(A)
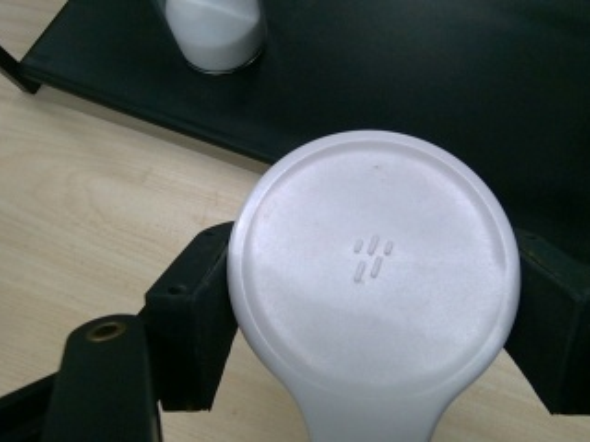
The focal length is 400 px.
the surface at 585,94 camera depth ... 0.22 metres
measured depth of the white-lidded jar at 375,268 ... 0.07 metres
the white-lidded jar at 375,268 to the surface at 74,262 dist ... 0.21 metres
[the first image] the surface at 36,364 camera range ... 0.21 metres
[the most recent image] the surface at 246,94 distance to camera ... 0.25 metres
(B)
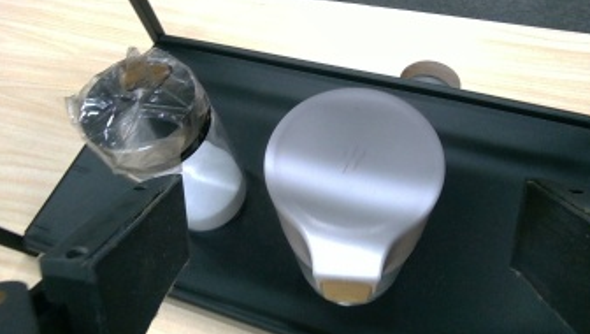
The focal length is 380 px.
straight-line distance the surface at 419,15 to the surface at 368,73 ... 0.10 metres
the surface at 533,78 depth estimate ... 0.30 metres
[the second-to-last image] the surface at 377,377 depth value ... 0.07 metres
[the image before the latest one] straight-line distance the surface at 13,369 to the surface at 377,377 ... 0.22 metres
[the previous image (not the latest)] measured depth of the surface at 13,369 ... 0.21 metres
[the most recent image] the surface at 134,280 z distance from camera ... 0.07 metres
